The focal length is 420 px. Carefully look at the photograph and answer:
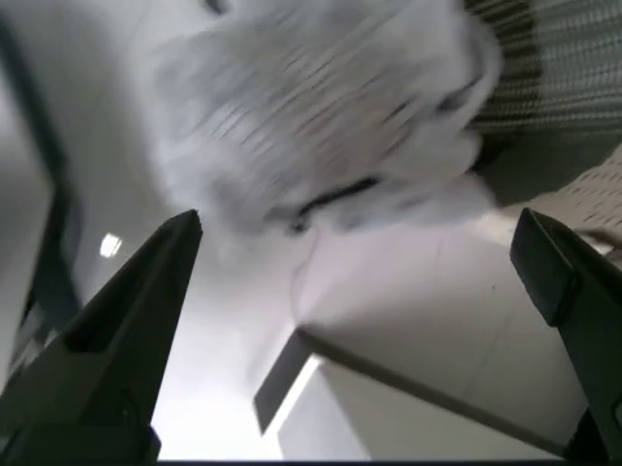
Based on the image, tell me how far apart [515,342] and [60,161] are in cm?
89.7

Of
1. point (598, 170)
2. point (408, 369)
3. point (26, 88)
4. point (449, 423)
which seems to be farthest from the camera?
point (408, 369)

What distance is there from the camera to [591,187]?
1.232ft

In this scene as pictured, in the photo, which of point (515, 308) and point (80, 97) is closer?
point (80, 97)

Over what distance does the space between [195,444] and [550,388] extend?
78.7cm

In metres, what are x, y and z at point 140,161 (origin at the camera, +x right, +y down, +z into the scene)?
(-0.239, -0.101, 0.596)

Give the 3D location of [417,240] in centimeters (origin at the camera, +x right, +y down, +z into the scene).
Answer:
(19.4, 1.3, 75.1)

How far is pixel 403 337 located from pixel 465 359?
16.6cm

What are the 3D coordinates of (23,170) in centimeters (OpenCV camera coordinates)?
(-37.8, -8.3, 56.0)

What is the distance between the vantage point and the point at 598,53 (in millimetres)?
488

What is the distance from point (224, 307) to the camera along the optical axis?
0.680 meters

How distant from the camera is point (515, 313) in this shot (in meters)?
0.860

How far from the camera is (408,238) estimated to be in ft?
2.444

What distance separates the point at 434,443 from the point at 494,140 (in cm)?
43.8

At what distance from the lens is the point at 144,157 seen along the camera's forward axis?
1.973ft

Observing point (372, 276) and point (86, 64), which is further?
point (372, 276)

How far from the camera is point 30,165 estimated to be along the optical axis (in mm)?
560

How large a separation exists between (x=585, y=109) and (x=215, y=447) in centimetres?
76.6

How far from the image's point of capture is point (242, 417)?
28.61 inches

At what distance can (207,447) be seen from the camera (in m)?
0.725

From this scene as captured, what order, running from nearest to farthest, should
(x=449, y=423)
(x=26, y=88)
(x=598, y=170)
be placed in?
(x=598, y=170) → (x=26, y=88) → (x=449, y=423)

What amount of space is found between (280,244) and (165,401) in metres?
0.322
